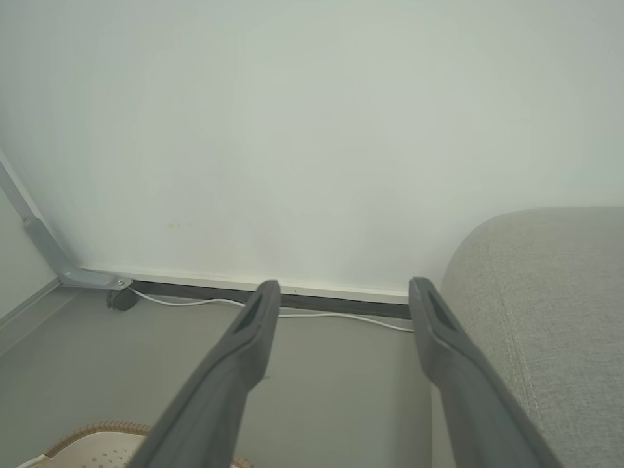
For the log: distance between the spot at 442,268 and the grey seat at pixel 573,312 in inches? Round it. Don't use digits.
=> sixteen inches
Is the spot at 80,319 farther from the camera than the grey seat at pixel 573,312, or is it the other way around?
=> the spot at 80,319
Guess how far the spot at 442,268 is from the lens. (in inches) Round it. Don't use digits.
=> twenty-four inches
